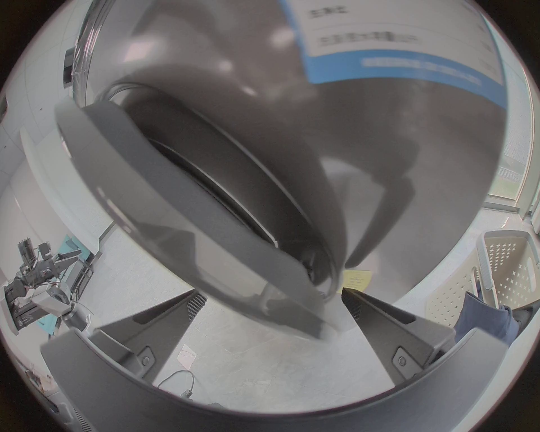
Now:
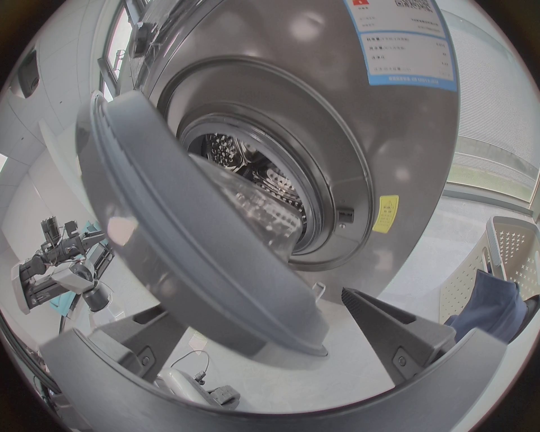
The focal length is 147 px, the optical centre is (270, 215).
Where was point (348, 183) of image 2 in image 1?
[297, 246]
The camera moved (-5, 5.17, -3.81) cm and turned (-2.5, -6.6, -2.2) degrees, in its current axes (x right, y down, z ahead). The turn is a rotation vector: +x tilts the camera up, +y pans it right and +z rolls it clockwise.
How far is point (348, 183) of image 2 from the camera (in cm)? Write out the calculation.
In image 1: (297, 246)
Lens distortion: too large to triangulate
Estimated depth ≈ 13.9 cm
